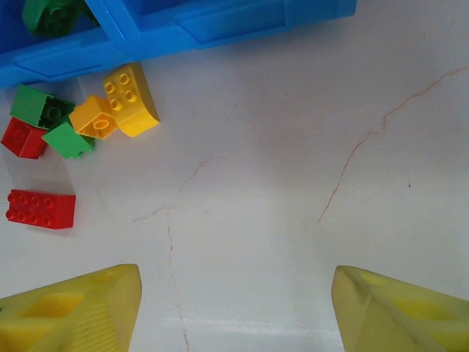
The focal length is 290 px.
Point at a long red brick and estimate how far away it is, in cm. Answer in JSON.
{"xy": [40, 209], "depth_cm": 26.5}
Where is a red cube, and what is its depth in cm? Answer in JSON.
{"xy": [22, 138], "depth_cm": 27.3}
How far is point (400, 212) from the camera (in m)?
0.191
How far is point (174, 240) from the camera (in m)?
0.242
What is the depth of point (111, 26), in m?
0.193
